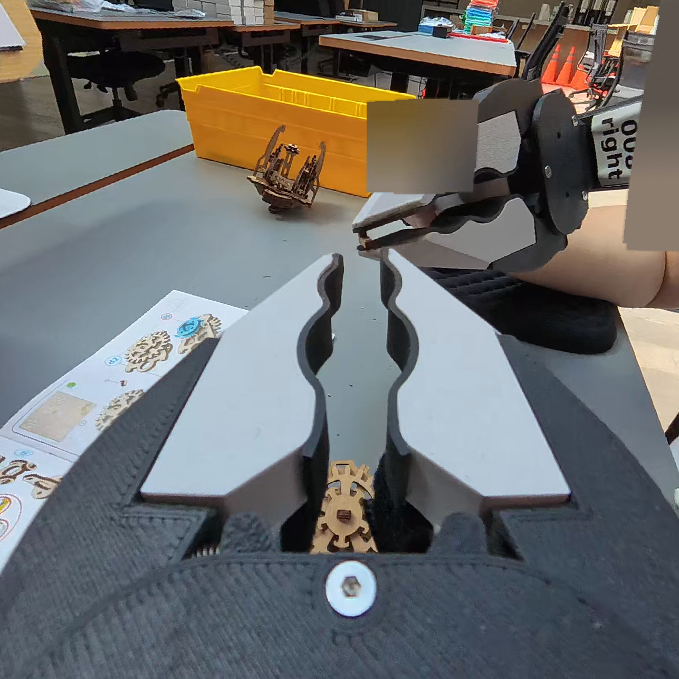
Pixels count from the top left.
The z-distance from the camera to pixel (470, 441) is 0.07 m.
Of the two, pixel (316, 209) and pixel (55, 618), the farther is pixel (316, 209).
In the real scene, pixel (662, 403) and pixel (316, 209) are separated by 1.41 m, point to point.
